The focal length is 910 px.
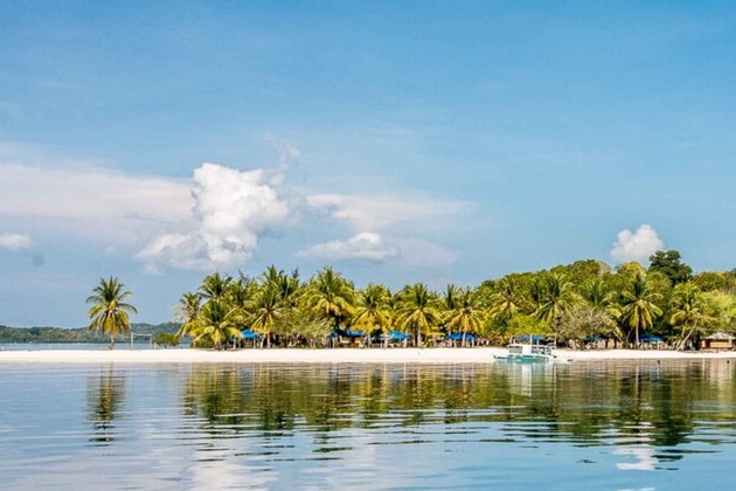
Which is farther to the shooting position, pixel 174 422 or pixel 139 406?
pixel 139 406

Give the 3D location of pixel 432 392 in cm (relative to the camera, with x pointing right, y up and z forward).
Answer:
(347, -788, 4905)

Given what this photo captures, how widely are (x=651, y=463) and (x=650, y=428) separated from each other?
8.61 metres

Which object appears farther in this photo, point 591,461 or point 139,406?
point 139,406

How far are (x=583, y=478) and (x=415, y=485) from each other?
12.9ft

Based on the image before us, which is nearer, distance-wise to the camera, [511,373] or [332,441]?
[332,441]

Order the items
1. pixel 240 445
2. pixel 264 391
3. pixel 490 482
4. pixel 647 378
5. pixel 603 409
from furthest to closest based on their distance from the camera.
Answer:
pixel 647 378
pixel 264 391
pixel 603 409
pixel 240 445
pixel 490 482

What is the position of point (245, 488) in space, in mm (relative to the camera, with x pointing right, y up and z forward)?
(-2520, -5008, 18716)

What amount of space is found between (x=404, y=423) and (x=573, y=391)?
74.4 feet

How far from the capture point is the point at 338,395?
1808 inches

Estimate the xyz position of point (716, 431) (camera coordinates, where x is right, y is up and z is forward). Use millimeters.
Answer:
(11553, -6190, 30586)

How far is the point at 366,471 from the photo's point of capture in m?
21.1

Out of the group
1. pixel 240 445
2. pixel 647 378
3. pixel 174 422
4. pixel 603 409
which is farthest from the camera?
pixel 647 378

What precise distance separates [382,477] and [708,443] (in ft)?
39.3

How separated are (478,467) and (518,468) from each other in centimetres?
94

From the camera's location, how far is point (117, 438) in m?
27.5

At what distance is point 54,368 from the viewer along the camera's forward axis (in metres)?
78.9

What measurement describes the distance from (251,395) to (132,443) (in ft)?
64.3

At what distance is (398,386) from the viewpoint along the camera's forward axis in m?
54.7

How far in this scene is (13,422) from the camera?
106 feet

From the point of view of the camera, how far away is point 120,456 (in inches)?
928

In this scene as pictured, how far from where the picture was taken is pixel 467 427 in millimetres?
31001

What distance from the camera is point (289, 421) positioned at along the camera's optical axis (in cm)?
3280
